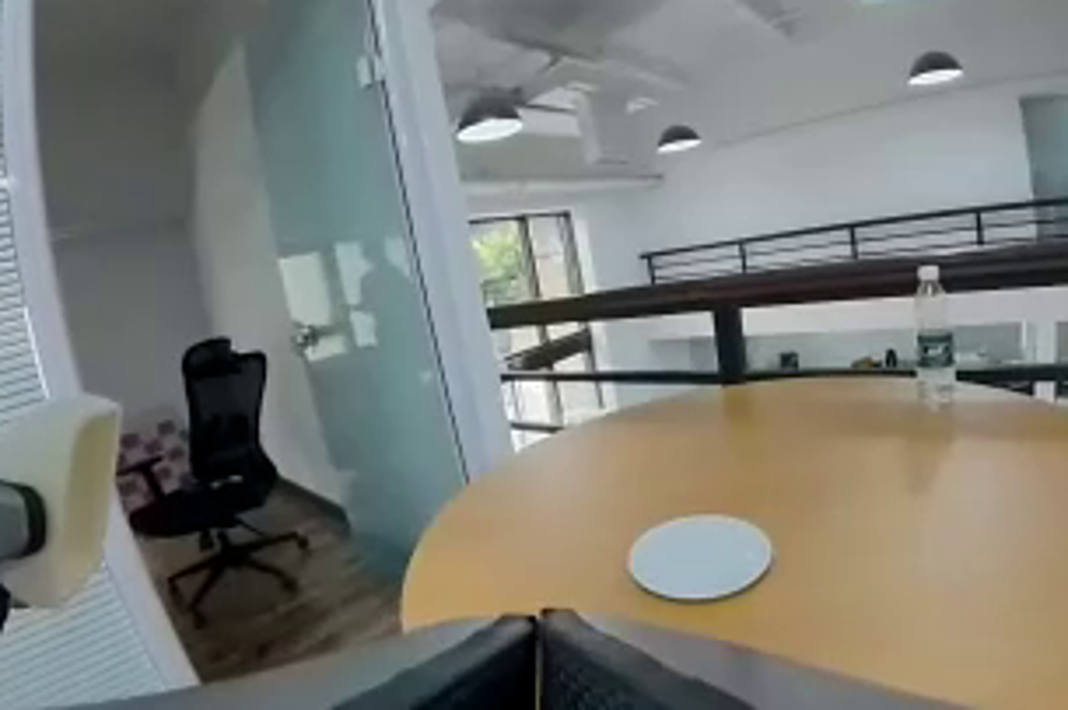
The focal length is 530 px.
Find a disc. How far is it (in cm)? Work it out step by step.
Position in the image: (698, 554)
Opposite edges: (628, 559), (772, 559)
Size in the image = 772 - 628 = 144 px
True size ≈ 15.5 cm
Depth = focal length * true size / size in the image = 530 * 15.5 / 144 = 57.0 cm
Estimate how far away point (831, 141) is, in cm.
553.3
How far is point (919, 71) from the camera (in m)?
3.943
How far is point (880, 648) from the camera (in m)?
0.358
